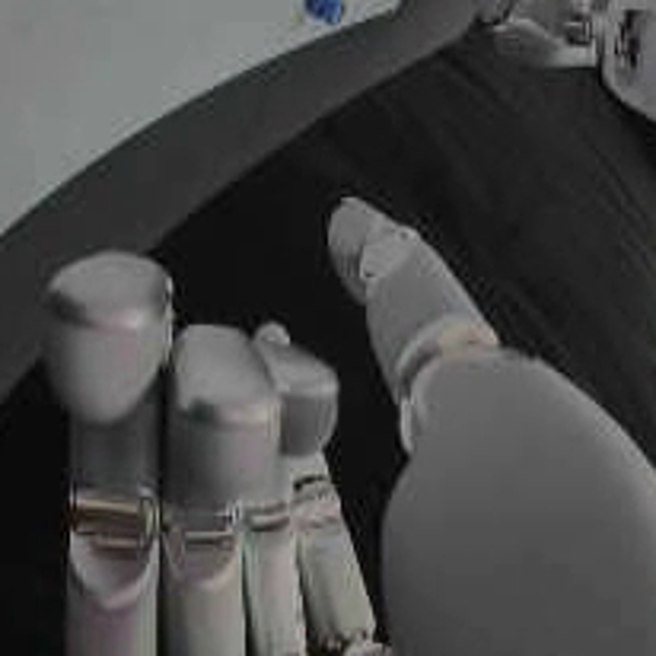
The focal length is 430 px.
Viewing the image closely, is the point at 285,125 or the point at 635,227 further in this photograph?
the point at 635,227

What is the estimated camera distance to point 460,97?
1260 millimetres

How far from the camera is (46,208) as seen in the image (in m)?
0.197

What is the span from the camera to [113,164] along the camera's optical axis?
22.5cm

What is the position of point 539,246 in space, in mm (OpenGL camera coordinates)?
(616, 205, -1166)

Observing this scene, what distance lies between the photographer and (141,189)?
268 millimetres

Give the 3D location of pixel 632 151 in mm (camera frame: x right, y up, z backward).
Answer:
(1653, 851, -1966)

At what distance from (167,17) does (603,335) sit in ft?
4.511

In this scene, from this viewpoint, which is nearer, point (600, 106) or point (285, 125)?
point (285, 125)

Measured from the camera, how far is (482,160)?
3.865 feet

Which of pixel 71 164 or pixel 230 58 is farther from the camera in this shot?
pixel 230 58

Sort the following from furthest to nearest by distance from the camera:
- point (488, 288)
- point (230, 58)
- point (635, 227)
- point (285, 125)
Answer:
point (635, 227) > point (488, 288) > point (285, 125) > point (230, 58)

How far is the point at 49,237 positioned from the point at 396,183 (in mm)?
845

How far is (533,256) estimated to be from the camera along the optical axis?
1.134 meters

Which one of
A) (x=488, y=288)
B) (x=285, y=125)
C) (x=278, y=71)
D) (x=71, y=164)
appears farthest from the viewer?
(x=488, y=288)

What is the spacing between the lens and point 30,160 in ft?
0.517

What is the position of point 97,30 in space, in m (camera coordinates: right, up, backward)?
(-0.091, 0.095, -0.145)

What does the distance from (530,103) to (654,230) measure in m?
0.891

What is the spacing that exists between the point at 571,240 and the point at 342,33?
1.208 metres

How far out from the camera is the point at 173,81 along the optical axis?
0.209 metres

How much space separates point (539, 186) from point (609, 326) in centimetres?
43.6

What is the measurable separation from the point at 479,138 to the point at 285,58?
42.23 inches

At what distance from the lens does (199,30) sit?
19.7cm
